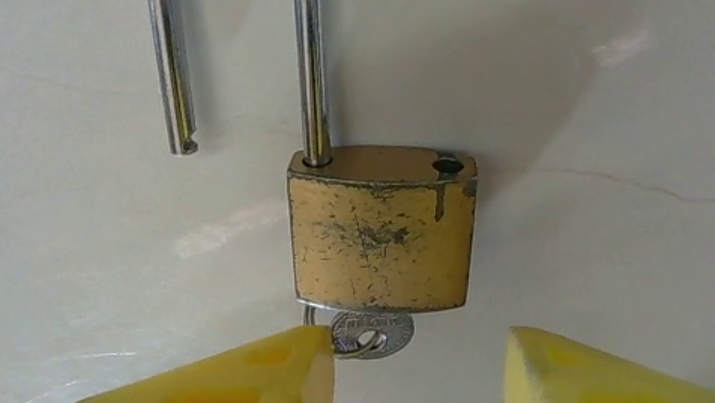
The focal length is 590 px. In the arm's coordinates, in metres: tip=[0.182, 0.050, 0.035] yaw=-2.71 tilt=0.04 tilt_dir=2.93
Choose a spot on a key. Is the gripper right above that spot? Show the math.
Key: at (371, 333)
Where the gripper would land: (418, 329)
Gap right in the picture ≈ -0.008 m
Gap up in the picture ≈ -0.008 m
Picture right, in the arm's axes = (cos(yaw), sin(yaw)) = (cos(-2.71), sin(-2.71)) = (-0.908, -0.418)
Picture up, in the arm's axes = (-sin(yaw), cos(yaw)) = (0.418, -0.908)
Move = gap right * picture right + gap up * picture up = -0.008 * (-0.908, -0.418) + (-0.008) * (0.418, -0.908) = (0.004, 0.011) m
New position = tip + move = (0.182, 0.050) + (0.004, 0.011) = (0.186, 0.061) m
Length of the move = sqrt(0.004^2 + 0.011^2) = 0.012 m
Lined up (within 0.02 m)? 0.012 < 0.02, so yes
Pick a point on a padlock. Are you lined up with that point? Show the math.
Padlock: at (380, 229)
Where the gripper would land: (418, 329)
Gap right in the picture ≈ -0.005 m
Gap up in the picture ≈ 0.020 m
Picture right, in the arm's axes = (cos(yaw), sin(yaw)) = (cos(-2.71), sin(-2.71)) = (-0.908, -0.418)
Picture up, in the arm's axes = (-sin(yaw), cos(yaw)) = (0.418, -0.908)
Move = gap right * picture right + gap up * picture up = -0.005 * (-0.908, -0.418) + 0.020 * (0.418, -0.908) = (0.013, -0.016) m
New position = tip + move = (0.182, 0.050) + (0.013, -0.016) = (0.195, 0.034) m
Length of the move = sqrt(0.013^2 + (-0.016)^2) = 0.021 m
Lined up (within 0.02 m)? 0.021 >= 0.02, so no
